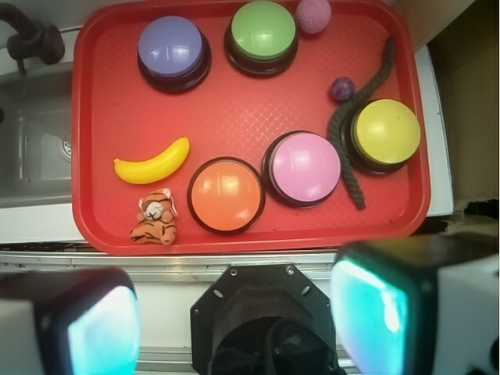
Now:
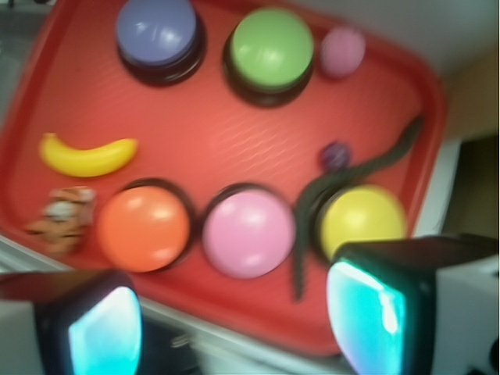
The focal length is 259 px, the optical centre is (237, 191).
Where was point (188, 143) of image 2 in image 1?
[227, 125]
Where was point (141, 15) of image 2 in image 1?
[154, 44]
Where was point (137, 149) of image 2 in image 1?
[189, 144]
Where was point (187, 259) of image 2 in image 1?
[262, 211]
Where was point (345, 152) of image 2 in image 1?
[348, 84]
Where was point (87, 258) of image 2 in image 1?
[185, 242]
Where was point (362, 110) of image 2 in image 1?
[345, 50]
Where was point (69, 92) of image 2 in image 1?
[117, 123]
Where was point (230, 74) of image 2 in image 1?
[239, 60]
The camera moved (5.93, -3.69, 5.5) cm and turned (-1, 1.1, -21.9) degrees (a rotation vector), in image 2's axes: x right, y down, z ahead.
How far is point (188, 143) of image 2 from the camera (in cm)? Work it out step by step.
In image 1: (227, 125)
Lens distortion: small
Without the rotation = (227, 125) rotated by (1, -1.1, 21.9) degrees = (248, 120)
Parallax in x = 248 - 188 = 60 px
Pixels from centre = 248 - 237 = 11 px
Depth = (focal length · move right - pixels from centre · move ahead) / parallax = (259 · 5.93 - 11 · 5.5) / 60 = (1535.87 - 60.5) / 60 = 1475.37 / 60 = 24.6 cm
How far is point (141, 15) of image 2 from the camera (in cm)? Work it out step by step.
In image 1: (154, 44)
Lens distortion: too large to triangulate
Depth by eye ≈ 21.6 cm
